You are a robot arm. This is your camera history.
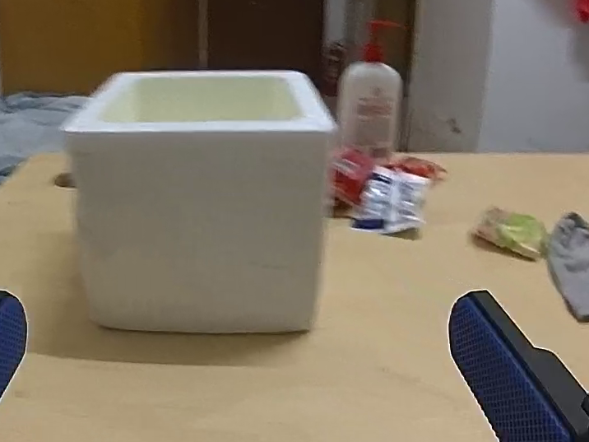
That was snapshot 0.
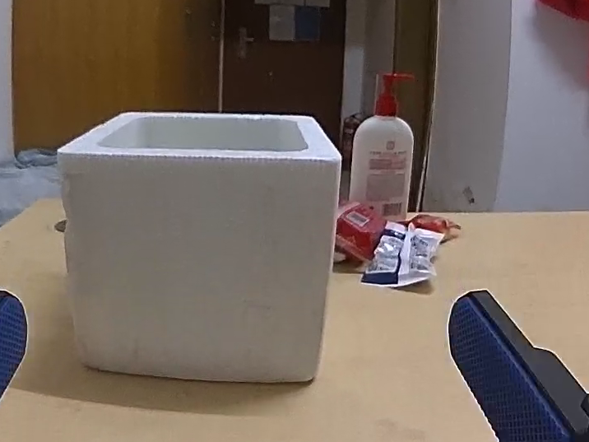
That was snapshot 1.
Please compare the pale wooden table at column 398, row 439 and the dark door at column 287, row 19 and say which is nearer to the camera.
the pale wooden table
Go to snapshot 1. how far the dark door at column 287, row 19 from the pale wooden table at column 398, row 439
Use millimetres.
4158 mm
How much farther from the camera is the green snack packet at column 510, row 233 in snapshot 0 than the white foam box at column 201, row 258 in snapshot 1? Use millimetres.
151 mm
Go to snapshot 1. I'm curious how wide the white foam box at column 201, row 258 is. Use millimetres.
170 mm
